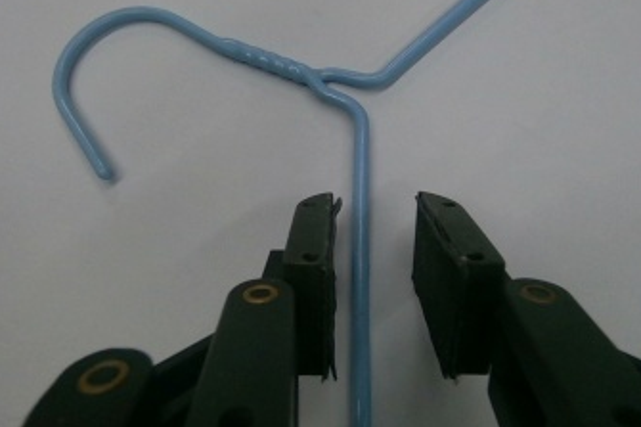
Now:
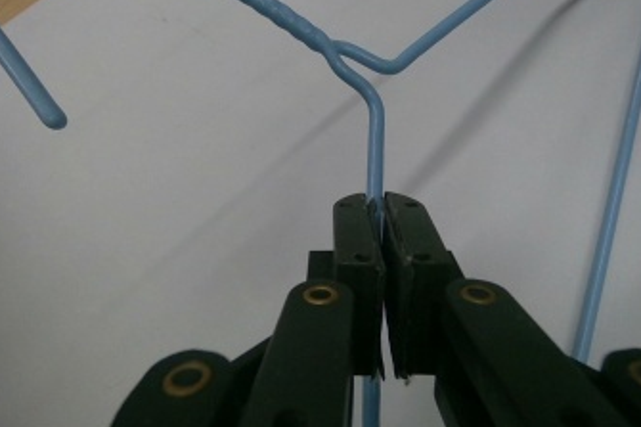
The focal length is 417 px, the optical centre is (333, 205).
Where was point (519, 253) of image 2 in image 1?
[624, 229]
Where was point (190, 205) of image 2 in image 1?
[142, 142]
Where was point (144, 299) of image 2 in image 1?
[70, 282]
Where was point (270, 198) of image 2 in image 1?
[267, 137]
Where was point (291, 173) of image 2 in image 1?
[298, 102]
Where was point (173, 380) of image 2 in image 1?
on the gripper
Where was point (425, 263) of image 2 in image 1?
on the gripper
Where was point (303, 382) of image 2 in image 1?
on the gripper
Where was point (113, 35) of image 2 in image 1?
out of view
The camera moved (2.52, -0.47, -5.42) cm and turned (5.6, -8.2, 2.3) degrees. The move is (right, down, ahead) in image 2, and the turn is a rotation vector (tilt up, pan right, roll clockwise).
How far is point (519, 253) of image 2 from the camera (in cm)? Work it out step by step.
Same point in image 1: (624, 229)
Lens distortion: small
With the camera's turn undone = (624, 229) rotated by (-5.6, 8.2, -2.3) degrees = (729, 261)
Disparity in x = 729 - 519 = 210 px
Pixels from centre = 729 - 333 = 396 px
Depth = (focal length × move right - pixels from centre × move ahead) / disparity = (417 × 2.52 - 396 × (-5.42)) / 210 = (1050.84 - (-2146.32)) / 210 = 3197.16 / 210 = 15.2 cm
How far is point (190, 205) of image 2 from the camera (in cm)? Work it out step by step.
Same point in image 1: (142, 142)
Lens distortion: small
With the camera's turn undone = (142, 142) rotated by (-5.6, 8.2, -2.3) degrees = (210, 192)
Disparity in x = 210 - 190 = 20 px
Pixels from centre = 210 - 333 = -123 px
Depth = (focal length × move right - pixels from centre × move ahead) / disparity = (417 × 2.52 - (-123) × (-5.42)) / 20 = (1050.84 - 666.66) / 20 = 384.18 / 20 = 19.2 cm
